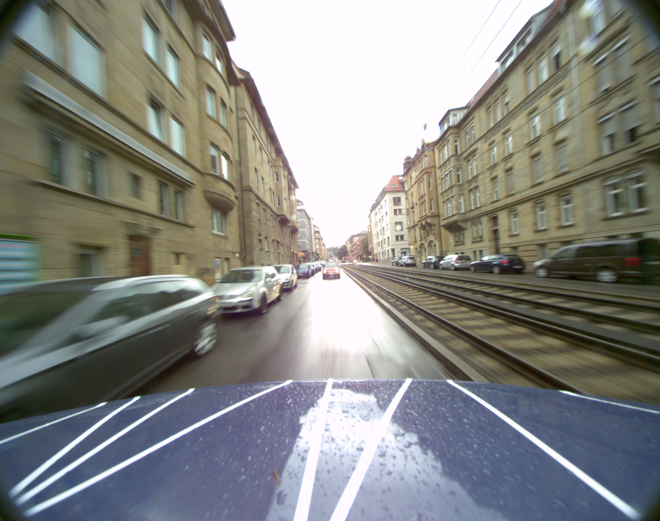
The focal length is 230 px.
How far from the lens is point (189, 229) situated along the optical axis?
10.9 m

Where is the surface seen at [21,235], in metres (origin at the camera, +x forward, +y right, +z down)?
(5.08, -6.79, -0.60)

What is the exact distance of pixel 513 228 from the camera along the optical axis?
20941mm

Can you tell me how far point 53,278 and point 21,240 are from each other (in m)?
0.98

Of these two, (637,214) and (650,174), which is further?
(637,214)

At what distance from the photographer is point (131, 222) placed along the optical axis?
25.4 ft

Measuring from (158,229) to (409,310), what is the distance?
9688 mm

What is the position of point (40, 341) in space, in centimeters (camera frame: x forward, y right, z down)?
(285, -357, 96)

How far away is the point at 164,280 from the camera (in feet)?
29.8

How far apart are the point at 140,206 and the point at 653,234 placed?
76.4 ft

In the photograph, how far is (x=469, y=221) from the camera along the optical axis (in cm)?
2701

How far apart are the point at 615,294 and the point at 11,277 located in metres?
16.4

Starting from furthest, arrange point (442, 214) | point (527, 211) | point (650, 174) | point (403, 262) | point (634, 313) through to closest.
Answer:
1. point (403, 262)
2. point (442, 214)
3. point (527, 211)
4. point (650, 174)
5. point (634, 313)

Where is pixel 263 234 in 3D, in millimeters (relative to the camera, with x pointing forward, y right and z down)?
(23338, -6813, -2900)

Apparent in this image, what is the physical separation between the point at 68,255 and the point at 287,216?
26412mm

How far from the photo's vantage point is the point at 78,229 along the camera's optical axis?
6133 millimetres

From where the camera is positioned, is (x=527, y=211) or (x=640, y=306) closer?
(x=640, y=306)

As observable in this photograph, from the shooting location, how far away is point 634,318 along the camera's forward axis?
209 inches

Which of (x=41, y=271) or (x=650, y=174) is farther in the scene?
(x=650, y=174)

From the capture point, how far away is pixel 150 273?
342 inches

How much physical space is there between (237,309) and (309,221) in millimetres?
69745

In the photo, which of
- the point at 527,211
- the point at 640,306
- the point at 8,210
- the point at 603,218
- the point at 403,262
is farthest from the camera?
the point at 403,262

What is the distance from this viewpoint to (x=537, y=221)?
18.3 m
